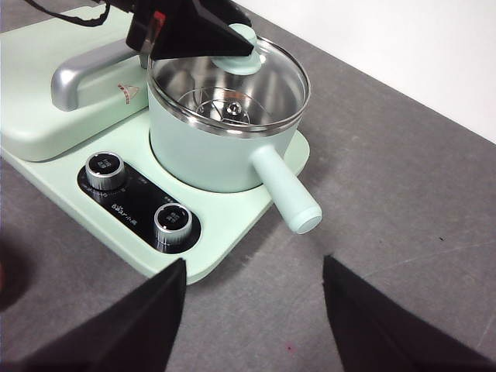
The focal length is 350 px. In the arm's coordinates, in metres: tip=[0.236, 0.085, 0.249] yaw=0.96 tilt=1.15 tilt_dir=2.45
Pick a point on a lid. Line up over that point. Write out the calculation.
Lid: pixel (209, 92)
Where the gripper would land: below the picture
Offset right in the picture ≈ -0.031 m
Offset up in the picture ≈ 0.278 m
Picture right, in the arm's axes = (cos(yaw), sin(yaw)) = (cos(0.96), sin(0.96)) = (0.574, 0.819)
Picture up, in the arm's axes = (-sin(yaw), cos(yaw)) = (-0.819, 0.574)
Move = offset right × picture right + offset up × picture up = -0.031 × (0.574, 0.819) + 0.278 × (-0.819, 0.574) = (-0.245, 0.134) m
New position = tip + move = (0.236, 0.085) + (-0.245, 0.134) = (-0.009, 0.219) m
Length of the move = √((-0.245)² + 0.134²) = 0.279 m
Already lined up (within 0.02 m)? 0.279 ≥ 0.02, so no
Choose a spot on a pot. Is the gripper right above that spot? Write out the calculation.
Pot: pixel (219, 154)
Where the gripper would land: below the picture
Offset right in the picture ≈ -0.013 m
Offset up in the picture ≈ 0.175 m
Picture right, in the arm's axes = (cos(yaw), sin(yaw)) = (cos(0.96), sin(0.96)) = (0.574, 0.819)
Picture up, in the arm's axes = (-sin(yaw), cos(yaw)) = (-0.819, 0.574)
Move = offset right × picture right + offset up × picture up = -0.013 × (0.574, 0.819) + 0.175 × (-0.819, 0.574) = (-0.151, 0.090) m
New position = tip + move = (0.236, 0.085) + (-0.151, 0.090) = (0.085, 0.175) m
Length of the move = √((-0.151)² + 0.090²) = 0.176 m
Lined up (within 0.02 m)? 0.176 ≥ 0.02, so no
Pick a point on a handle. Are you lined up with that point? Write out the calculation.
Handle: pixel (300, 211)
Where the gripper would land: below the picture
Offset right in the picture ≈ 0.057 m
Offset up in the picture ≈ 0.118 m
Picture right, in the arm's axes = (cos(yaw), sin(yaw)) = (cos(0.96), sin(0.96)) = (0.574, 0.819)
Picture up, in the arm's axes = (-sin(yaw), cos(yaw)) = (-0.819, 0.574)
Move = offset right × picture right + offset up × picture up = 0.057 × (0.574, 0.819) + 0.118 × (-0.819, 0.574) = (-0.064, 0.114) m
New position = tip + move = (0.236, 0.085) + (-0.064, 0.114) = (0.172, 0.199) m
Length of the move = √((-0.064)² + 0.114²) = 0.131 m
Lined up (within 0.02 m)? 0.131 ≥ 0.02, so no
